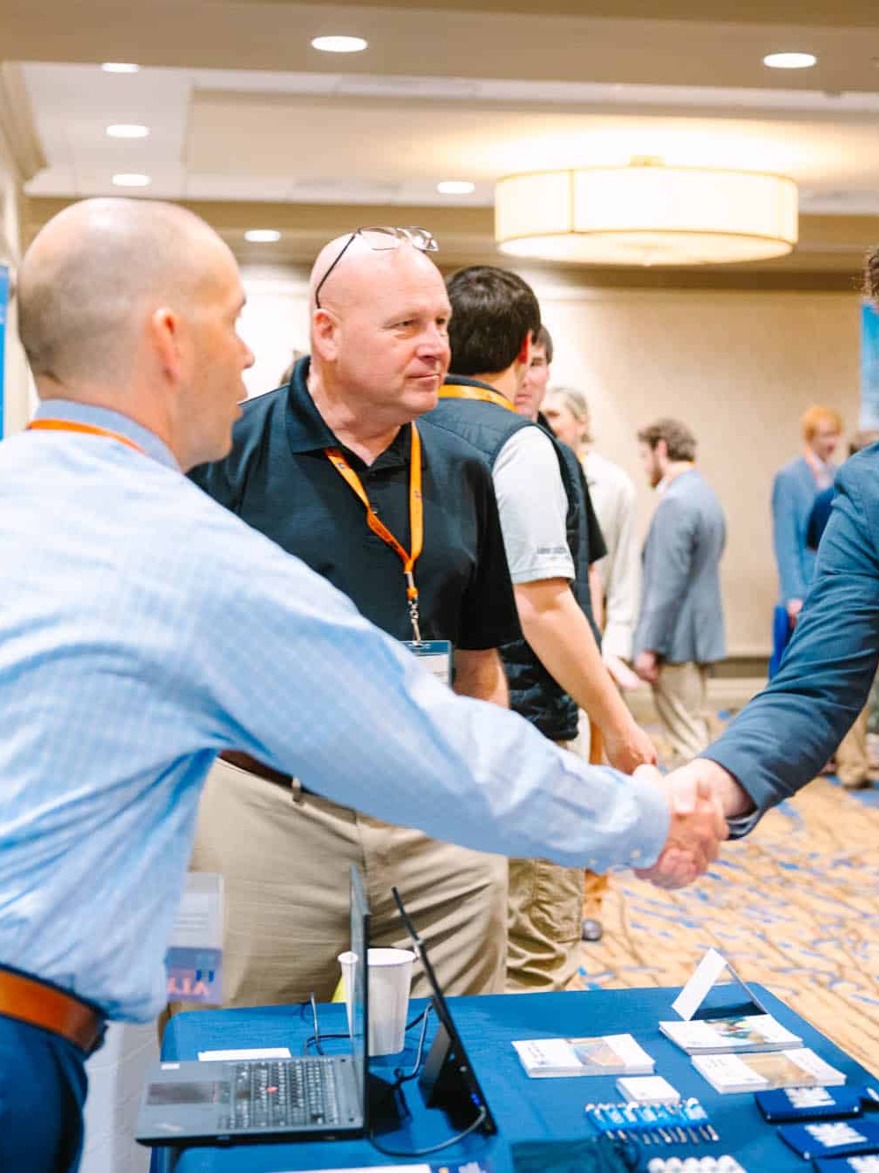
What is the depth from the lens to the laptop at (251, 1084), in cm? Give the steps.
Edge pixels: (353, 866), (352, 1137)
Physical span parallel to the image plane ≈ 30.3 cm
Apparent span = √((353 - 352)² + (1137 - 866)²) = 271 px
Focal length ≈ 1730 px
Distance = focal length × physical span / apparent span = 1730 × 30.3 / 271 = 193.4 cm
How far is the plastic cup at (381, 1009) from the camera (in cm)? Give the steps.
Edge pixels: (377, 947), (377, 1057)
Physical span parallel to the image plane ≈ 13.5 cm
Apparent span = 1057 - 947 = 110 px
Distance = focal length × physical span / apparent span = 1730 × 13.5 / 110 = 212.3 cm
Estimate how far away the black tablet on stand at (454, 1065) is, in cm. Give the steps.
Edge pixels: (394, 887), (489, 1135)
Physical span parallel to the image plane ≈ 30.1 cm
Apparent span = √((489 - 394)² + (1135 - 887)²) = 266 px
Distance = focal length × physical span / apparent span = 1730 × 30.1 / 266 = 195.8 cm
